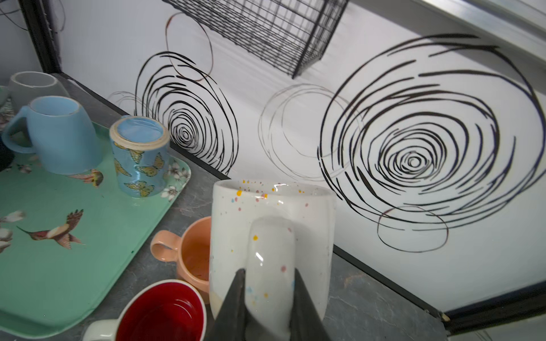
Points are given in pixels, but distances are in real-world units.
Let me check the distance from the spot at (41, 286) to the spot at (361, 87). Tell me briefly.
Looks like 513 mm.
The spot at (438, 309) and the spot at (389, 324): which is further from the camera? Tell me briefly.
The spot at (438, 309) is further away.
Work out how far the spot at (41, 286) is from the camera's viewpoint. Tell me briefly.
Estimated at 236 mm.
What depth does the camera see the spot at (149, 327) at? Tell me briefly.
223 mm.
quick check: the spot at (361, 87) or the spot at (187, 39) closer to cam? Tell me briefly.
The spot at (361, 87) is closest.
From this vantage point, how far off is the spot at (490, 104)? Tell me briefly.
The camera is 261 mm from the spot at (490, 104).
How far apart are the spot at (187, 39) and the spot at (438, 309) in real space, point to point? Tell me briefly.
Best guess: 798 mm.
